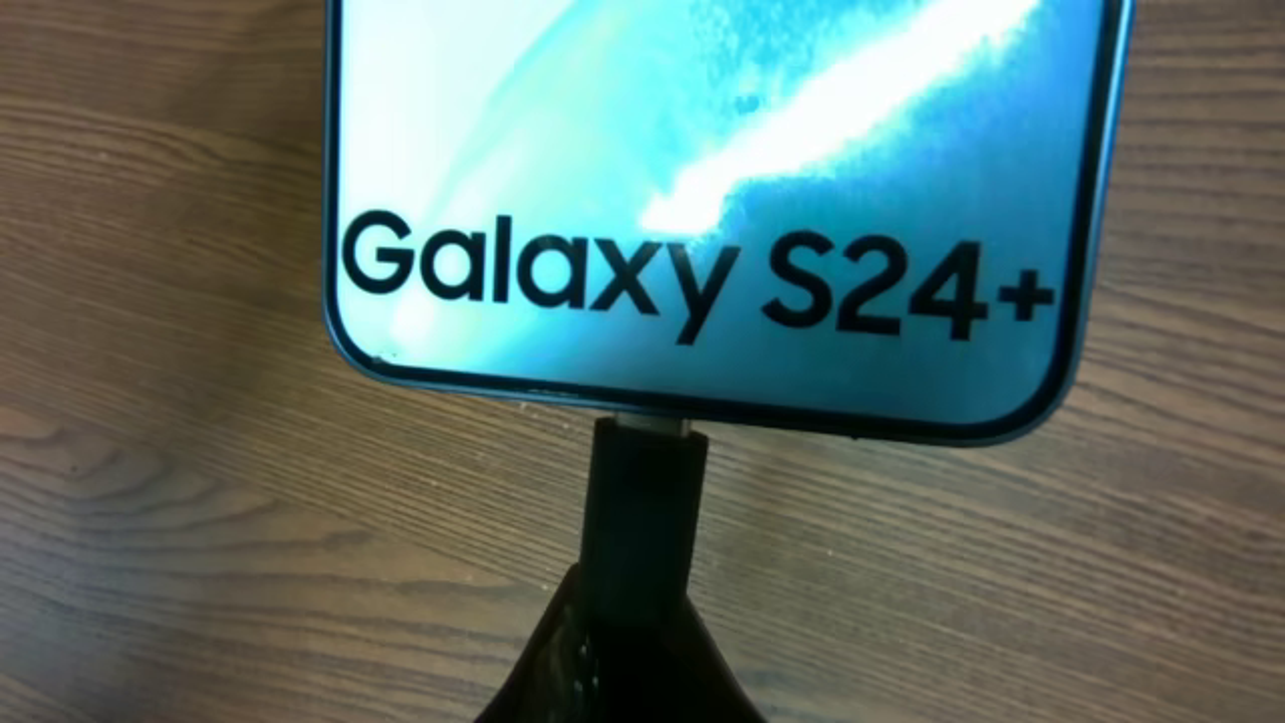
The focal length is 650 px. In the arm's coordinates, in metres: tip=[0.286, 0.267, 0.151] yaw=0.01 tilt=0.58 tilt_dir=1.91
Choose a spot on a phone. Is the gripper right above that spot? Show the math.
Phone: at (707, 209)
Where the gripper would land: (723, 496)
Error right in the picture ≈ 0.014 m (as if seen from straight overhead; perspective puts the point's pixel left of the landing spot)
Error up in the picture ≈ 0.045 m
Picture right, in the arm's axes = (cos(yaw), sin(yaw)) = (cos(0.01), sin(0.01)) = (1.000, 0.010)
Picture up, in the arm's axes = (-sin(yaw), cos(yaw)) = (-0.010, 1.000)
Move = error right × picture right + error up × picture up = 0.014 × (1.000, 0.010) + 0.045 × (-0.010, 1.000) = (0.014, 0.045) m
New position = tip + move = (0.286, 0.267) + (0.014, 0.045) = (0.300, 0.312) m
Length of the move = √(0.014² + 0.045²) = 0.047 m
Lined up (within 0.02 m)? 0.047 ≥ 0.02, so no
